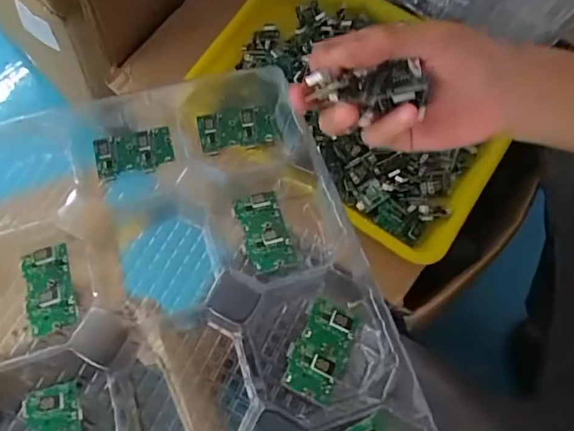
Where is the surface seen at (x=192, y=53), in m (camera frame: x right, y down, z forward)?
(-0.129, -0.221, 0.635)

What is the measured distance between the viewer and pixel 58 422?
0.273 meters

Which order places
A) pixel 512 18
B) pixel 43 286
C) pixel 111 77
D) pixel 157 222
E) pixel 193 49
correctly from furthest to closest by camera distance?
pixel 193 49 > pixel 111 77 > pixel 512 18 > pixel 157 222 > pixel 43 286

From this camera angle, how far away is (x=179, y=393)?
29.4cm

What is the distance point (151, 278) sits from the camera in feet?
1.045

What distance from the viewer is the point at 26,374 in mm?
284

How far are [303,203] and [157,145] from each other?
4.53 inches

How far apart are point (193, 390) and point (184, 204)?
122 mm

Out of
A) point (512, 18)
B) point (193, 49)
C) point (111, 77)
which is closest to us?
point (512, 18)

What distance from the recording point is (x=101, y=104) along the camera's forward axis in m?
0.333

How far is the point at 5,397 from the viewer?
0.279m

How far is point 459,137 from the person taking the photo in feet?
1.049

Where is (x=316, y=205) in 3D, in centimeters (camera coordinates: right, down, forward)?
(2.0, -0.8, 34.1)

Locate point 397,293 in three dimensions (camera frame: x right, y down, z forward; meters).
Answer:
(0.112, 0.080, 0.513)

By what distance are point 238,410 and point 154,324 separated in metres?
0.073

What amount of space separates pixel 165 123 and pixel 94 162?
6.0 cm

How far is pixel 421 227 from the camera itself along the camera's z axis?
0.515 m

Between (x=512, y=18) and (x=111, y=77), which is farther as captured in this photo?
(x=111, y=77)

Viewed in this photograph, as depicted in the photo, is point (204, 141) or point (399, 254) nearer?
point (204, 141)

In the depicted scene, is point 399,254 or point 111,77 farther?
point 111,77

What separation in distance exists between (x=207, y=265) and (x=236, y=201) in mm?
50

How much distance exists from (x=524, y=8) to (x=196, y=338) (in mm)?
471

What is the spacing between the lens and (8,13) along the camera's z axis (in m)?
0.713
